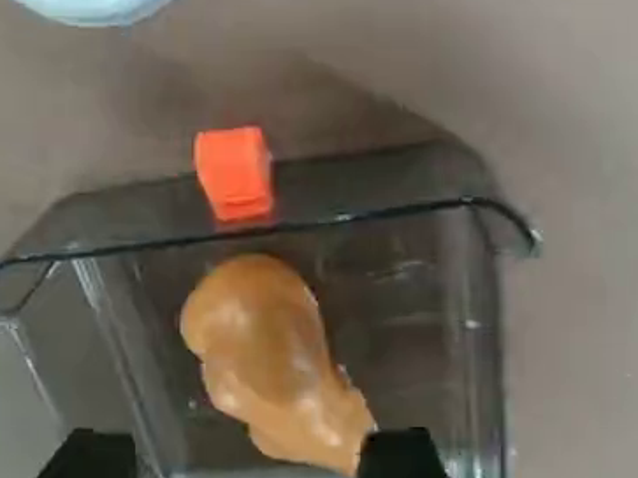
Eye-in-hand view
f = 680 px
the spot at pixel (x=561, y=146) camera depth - 7.2 in
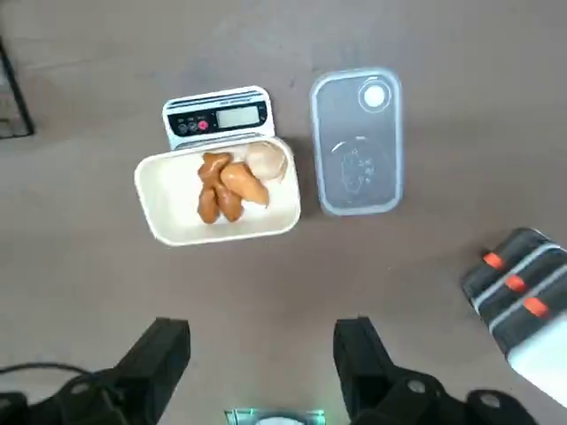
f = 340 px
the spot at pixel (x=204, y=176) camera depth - 17.7 in
